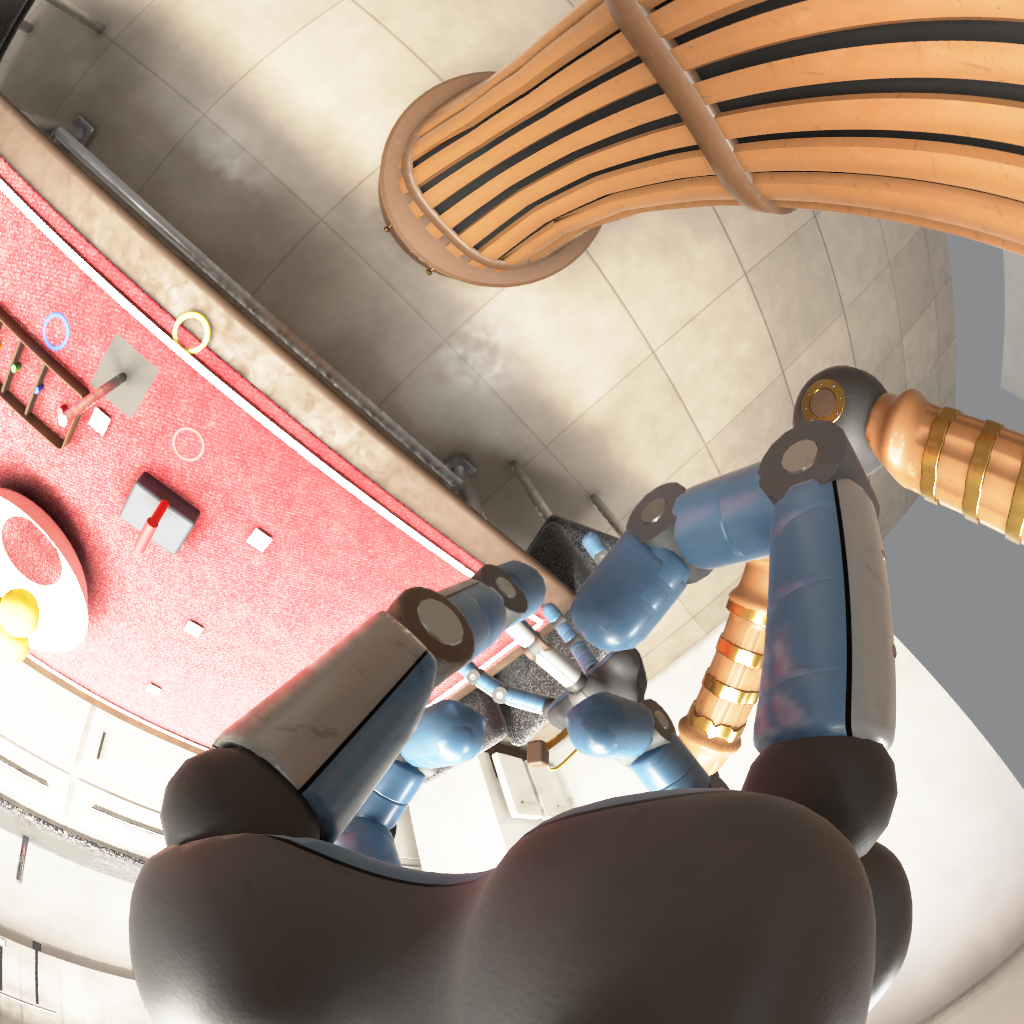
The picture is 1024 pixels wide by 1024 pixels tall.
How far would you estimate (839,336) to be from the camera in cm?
177.8

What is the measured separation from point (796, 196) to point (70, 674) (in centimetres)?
168.9

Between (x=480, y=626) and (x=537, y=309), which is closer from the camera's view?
(x=480, y=626)

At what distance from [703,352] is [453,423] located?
1.032 meters

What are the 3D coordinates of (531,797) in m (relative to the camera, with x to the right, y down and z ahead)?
(0.121, 1.767, 2.417)

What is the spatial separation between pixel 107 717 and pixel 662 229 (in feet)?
10.811

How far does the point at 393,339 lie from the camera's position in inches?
51.08

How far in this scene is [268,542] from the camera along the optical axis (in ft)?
2.357

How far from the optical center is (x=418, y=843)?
2352 mm

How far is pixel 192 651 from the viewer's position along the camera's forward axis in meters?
0.799

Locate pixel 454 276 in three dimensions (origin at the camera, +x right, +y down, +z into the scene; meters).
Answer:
(-0.141, -0.579, 1.003)

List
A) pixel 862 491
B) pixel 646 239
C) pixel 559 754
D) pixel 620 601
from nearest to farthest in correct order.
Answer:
pixel 862 491 → pixel 620 601 → pixel 646 239 → pixel 559 754

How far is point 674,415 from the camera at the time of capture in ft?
5.754

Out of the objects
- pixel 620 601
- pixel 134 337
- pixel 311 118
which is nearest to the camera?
pixel 620 601

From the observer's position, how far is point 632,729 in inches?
5.04

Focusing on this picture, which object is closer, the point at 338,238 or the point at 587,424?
the point at 338,238

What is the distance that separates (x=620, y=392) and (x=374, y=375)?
0.889 meters

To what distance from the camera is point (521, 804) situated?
2.289 m

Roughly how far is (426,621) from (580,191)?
0.826 meters

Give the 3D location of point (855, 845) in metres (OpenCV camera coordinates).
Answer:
(0.041, 0.040, 0.032)

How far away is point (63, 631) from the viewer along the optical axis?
1.993 feet

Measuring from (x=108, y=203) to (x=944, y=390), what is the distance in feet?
15.021

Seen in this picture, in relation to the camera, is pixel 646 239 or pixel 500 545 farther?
pixel 646 239
